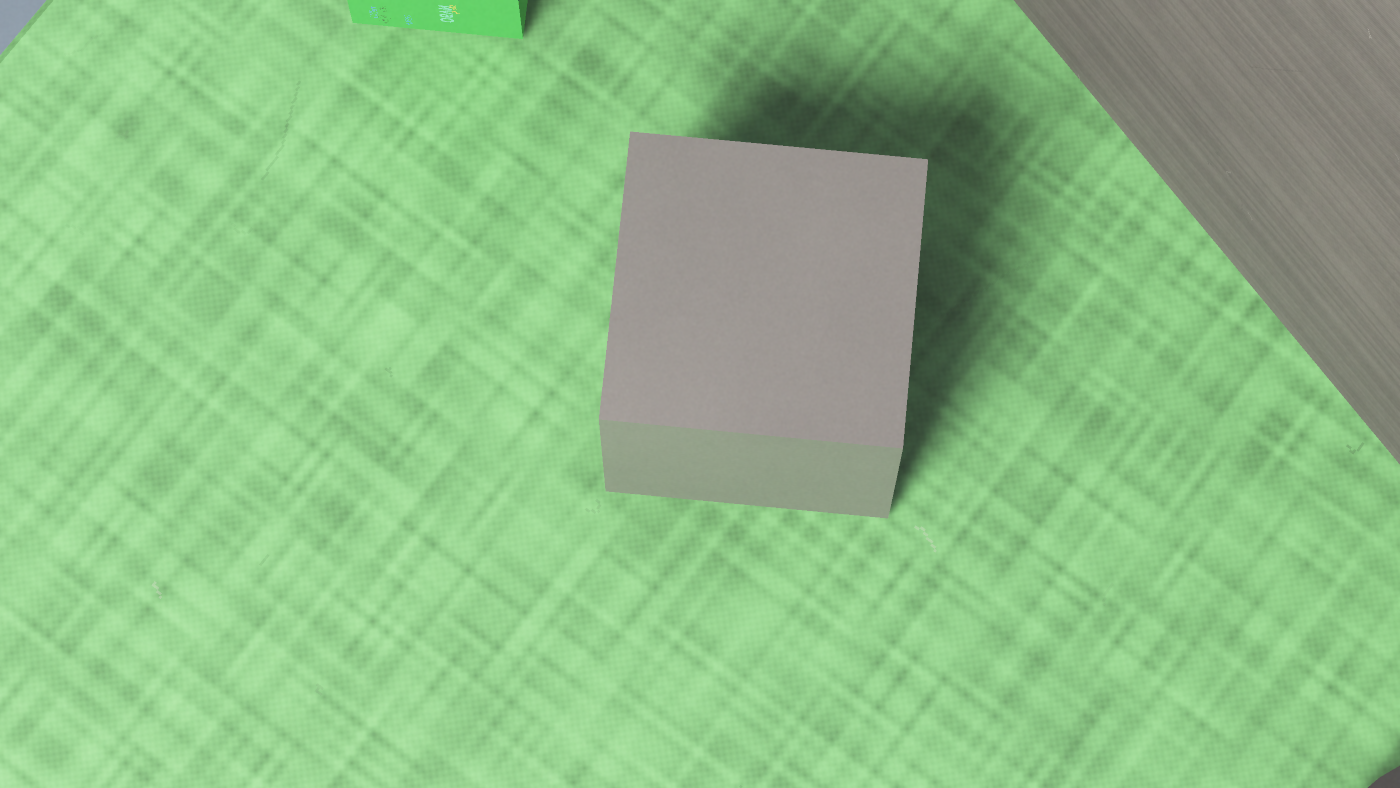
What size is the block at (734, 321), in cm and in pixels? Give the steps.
Physical span ≈ 5.9 cm
Edges: (611, 310), (911, 339)
Span in pixels = √((911 - 611)² + (339 - 310)²) = 301 px
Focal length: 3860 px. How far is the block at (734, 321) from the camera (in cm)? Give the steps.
Depth = focal length × physical span / span in pixels = 3860 × 5.9 / 301 = 75.7 cm
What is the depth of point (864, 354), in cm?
74.7
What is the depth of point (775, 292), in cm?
75.0
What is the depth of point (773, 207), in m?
0.754
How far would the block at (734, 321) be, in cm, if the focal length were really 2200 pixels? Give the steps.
Depth = focal length × physical span / span in pixels = 2200 × 5.9 / 301 = 43.1 cm
